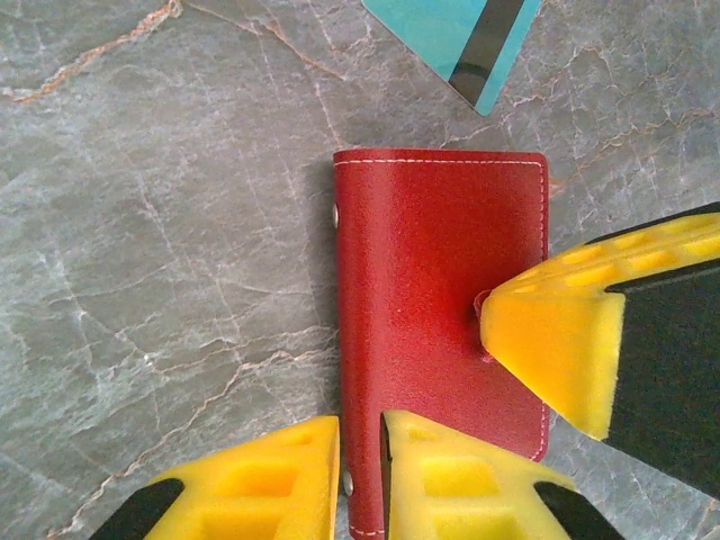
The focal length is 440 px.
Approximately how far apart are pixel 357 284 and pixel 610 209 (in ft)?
0.403

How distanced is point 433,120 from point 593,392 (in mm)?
86

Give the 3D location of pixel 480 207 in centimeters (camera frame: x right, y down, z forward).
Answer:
(3.6, -1.8, 12.7)

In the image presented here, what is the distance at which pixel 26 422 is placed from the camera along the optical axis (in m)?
0.092

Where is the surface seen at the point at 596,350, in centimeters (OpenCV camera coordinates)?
(5.1, 1.7, 9.2)

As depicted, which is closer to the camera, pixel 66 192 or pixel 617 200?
pixel 66 192

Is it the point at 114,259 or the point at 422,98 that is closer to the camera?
the point at 114,259

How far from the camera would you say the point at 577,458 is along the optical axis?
0.181 meters

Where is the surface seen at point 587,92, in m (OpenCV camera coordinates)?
(0.087, -0.067, 0.164)

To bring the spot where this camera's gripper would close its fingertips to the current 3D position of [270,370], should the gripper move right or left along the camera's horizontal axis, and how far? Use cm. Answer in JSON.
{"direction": "left", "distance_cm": 2.3}

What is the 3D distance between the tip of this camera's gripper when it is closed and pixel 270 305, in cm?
4.0

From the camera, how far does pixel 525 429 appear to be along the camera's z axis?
5.55 inches

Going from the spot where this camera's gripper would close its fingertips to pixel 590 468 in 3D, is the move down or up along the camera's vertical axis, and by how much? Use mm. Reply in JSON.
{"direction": "down", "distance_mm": 49}

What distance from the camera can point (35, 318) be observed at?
91mm

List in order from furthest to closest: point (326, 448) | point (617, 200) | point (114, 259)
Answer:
point (617, 200) > point (114, 259) > point (326, 448)

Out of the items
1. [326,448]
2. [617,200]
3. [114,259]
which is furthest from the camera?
[617,200]

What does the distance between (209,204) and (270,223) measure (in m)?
0.016

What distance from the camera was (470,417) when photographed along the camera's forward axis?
0.427ft

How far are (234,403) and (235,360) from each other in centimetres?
1.1

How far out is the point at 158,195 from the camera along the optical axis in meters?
0.100

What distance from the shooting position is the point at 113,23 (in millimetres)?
93

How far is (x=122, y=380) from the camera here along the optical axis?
0.100m

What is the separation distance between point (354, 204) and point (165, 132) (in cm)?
4.7

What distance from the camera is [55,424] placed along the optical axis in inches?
3.71

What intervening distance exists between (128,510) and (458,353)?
9.1 centimetres

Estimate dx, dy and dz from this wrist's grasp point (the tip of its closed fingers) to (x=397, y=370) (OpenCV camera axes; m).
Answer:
(0.010, -0.008, 0.024)

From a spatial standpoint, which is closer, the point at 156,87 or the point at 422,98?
the point at 156,87
